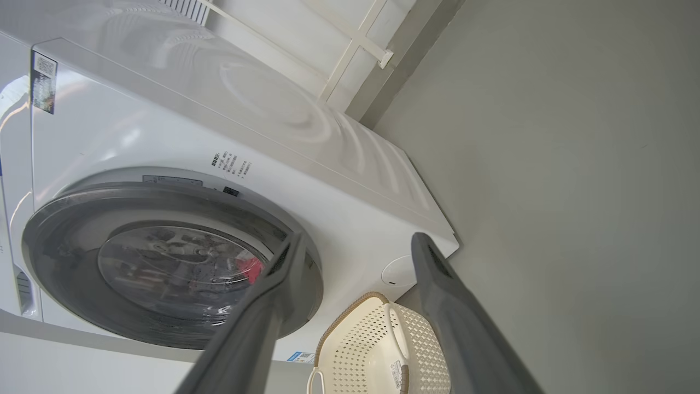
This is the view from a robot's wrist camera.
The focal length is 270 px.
1. In this picture, how far from the camera is pixel [455, 260]?
586 mm.
2. In this picture, how far from the camera is pixel [351, 34]?
1020 mm.
3. In this picture, how far from the camera is pixel [564, 71]?
530 mm.
